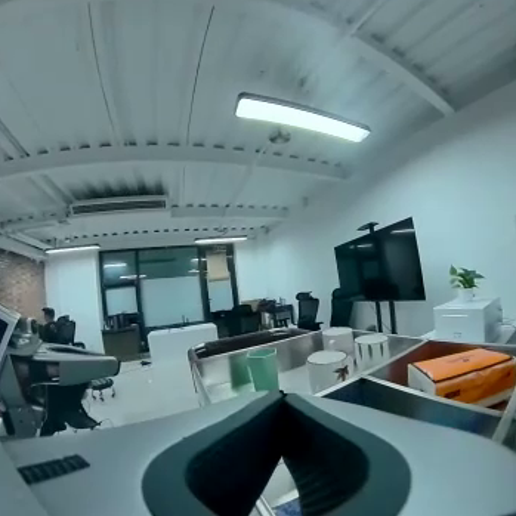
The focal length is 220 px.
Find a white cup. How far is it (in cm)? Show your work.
Position in the image: (328, 368)
Endpoints: (307, 374), (348, 366)
Apparent span = sqrt((348 - 307)**2 + (374 - 366)**2) = 42 px
Actual span ~ 7.3 cm
Distance from the camera = focal length * actual span / apparent span = 220 * 7.3 / 42 = 38.2 cm
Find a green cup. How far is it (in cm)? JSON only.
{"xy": [263, 360], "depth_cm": 45.8}
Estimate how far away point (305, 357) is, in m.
0.642
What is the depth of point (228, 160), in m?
2.243
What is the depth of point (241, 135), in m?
2.059
